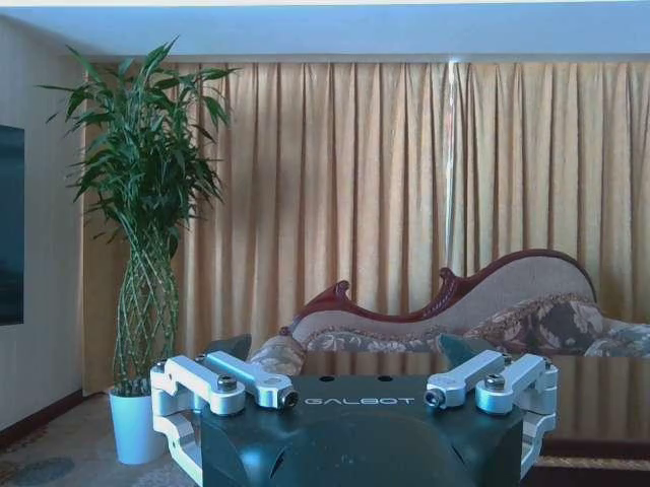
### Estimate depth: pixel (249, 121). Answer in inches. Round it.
109 inches

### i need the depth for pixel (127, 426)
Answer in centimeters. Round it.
196 centimeters

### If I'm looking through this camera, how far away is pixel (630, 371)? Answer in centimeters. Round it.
87 centimeters

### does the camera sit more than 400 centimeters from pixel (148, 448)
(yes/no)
No

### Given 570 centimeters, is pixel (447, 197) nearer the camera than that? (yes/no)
Yes

